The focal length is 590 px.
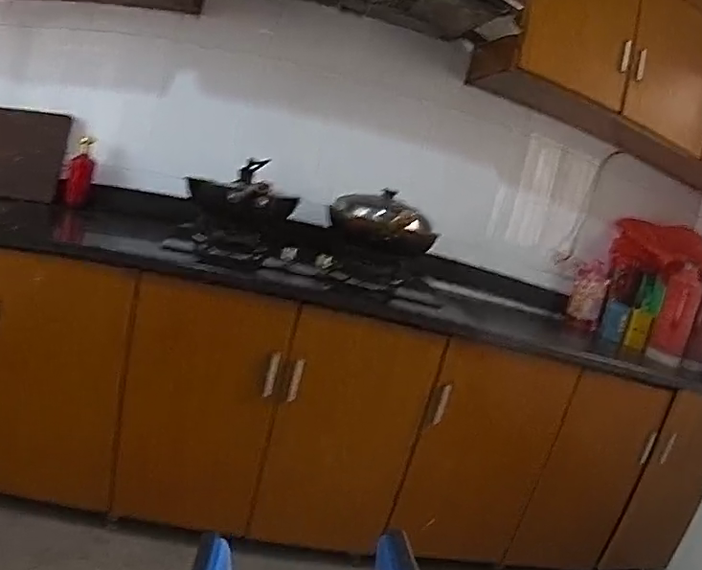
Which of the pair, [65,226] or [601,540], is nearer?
[65,226]

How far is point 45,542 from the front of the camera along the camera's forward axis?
1.27m

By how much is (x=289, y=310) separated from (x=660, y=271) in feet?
4.47

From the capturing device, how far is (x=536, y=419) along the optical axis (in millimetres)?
1551

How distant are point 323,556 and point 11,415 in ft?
3.18

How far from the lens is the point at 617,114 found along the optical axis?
1.65 meters

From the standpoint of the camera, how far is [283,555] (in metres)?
1.54

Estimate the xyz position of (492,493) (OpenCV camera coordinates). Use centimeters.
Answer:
(41.8, 58.5, 158.3)

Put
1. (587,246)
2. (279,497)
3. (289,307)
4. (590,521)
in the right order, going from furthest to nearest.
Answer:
(587,246)
(590,521)
(279,497)
(289,307)

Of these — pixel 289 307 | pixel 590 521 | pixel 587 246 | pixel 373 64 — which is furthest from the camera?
pixel 587 246

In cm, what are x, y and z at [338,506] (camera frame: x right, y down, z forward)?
(-3.0, 59.6, 151.3)

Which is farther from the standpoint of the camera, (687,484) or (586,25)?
(687,484)

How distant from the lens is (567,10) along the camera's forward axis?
1556 mm

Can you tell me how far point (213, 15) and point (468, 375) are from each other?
4.477ft

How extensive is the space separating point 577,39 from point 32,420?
73.18 inches

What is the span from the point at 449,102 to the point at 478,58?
0.18 m

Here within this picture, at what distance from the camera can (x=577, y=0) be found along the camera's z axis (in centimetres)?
155.4

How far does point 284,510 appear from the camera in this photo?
1.49m

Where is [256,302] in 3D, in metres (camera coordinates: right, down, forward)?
(-0.219, 0.038, 1.356)

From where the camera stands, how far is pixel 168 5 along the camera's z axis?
164.8 centimetres

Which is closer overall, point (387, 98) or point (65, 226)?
point (65, 226)

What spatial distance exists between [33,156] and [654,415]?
2.10m

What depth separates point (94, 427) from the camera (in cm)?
134.3
